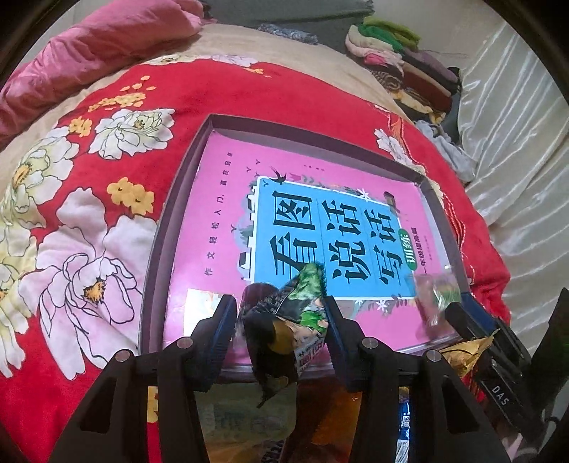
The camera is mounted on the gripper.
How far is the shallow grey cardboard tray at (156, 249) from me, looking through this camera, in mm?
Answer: Looks like 119 millimeters.
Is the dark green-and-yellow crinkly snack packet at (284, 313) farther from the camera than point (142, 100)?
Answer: no
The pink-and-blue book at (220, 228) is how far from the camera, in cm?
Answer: That's 16.6 centimeters.
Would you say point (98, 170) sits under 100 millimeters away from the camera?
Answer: no
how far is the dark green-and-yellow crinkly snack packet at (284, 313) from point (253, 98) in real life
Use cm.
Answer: It's about 32.3 centimeters.
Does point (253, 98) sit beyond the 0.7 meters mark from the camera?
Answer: no
